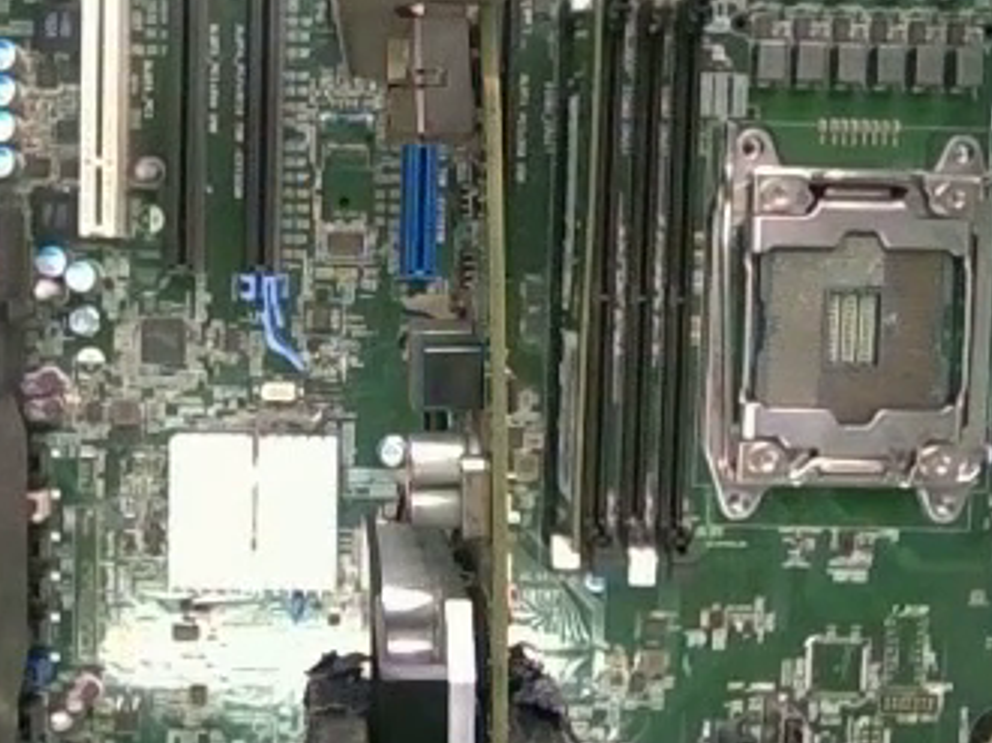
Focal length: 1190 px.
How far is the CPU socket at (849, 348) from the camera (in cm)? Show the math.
Physical size ≈ 8.2 cm
Opposite edges: (843, 484), (857, 171)
Apparent size = √((857 - 843)² + (484 - 171)²) = 313 px
Depth = focal length × physical size / apparent size = 1190 × 8.2 / 313 = 31.2 cm
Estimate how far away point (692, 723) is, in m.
0.322
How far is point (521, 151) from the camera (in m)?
0.310
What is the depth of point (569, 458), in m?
0.302
